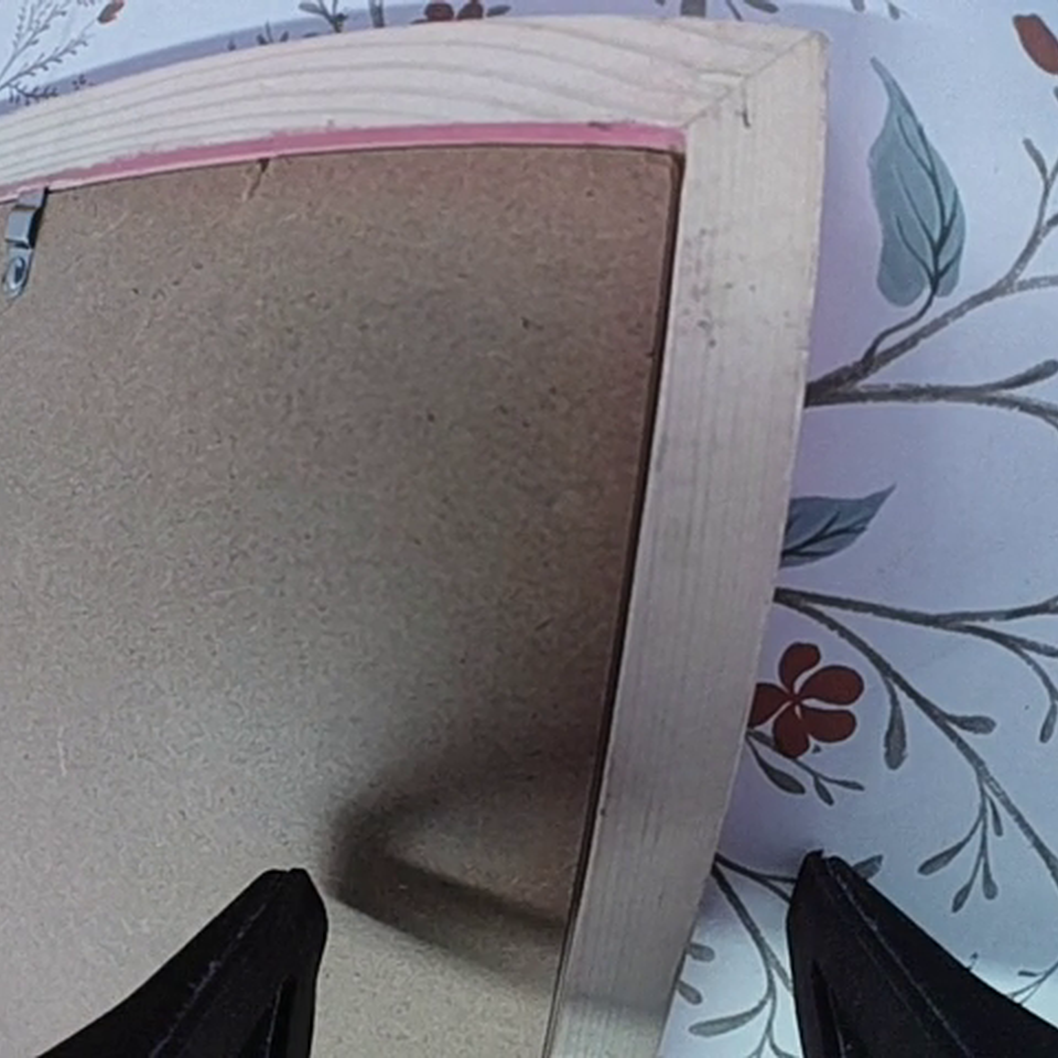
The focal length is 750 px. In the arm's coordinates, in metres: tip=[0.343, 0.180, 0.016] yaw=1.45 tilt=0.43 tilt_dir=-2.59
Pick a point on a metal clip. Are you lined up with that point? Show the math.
Metal clip: at (20, 232)
Where the gripper would land: (552, 909)
Error right in the picture ≈ -0.097 m
Error up in the picture ≈ 0.106 m
Picture right, in the arm's axes = (cos(yaw), sin(yaw)) = (cos(1.45), sin(1.45)) = (0.121, 0.993)
Picture up, in the arm's axes = (-sin(yaw), cos(yaw)) = (-0.993, 0.121)
Move = error right × picture right + error up × picture up = -0.097 × (0.121, 0.993) + 0.106 × (-0.993, 0.121) = (-0.117, -0.083) m
Goal = tip + move = (0.343, 0.180) + (-0.117, -0.083) = (0.226, 0.097) m
Distance to move = √((-0.117)² + (-0.083)²) = 0.143 m
Lined up (within 0.02 m)? 0.143 ≥ 0.02, so no
